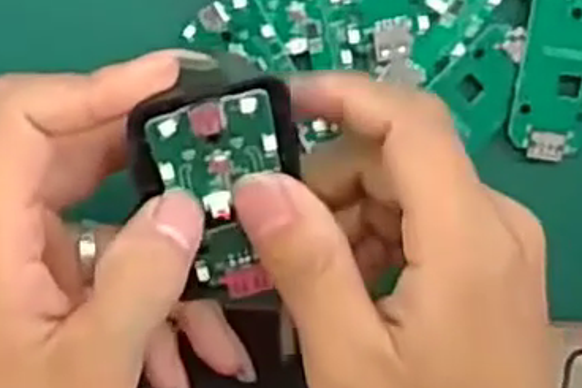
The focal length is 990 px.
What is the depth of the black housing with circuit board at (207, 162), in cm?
27.1
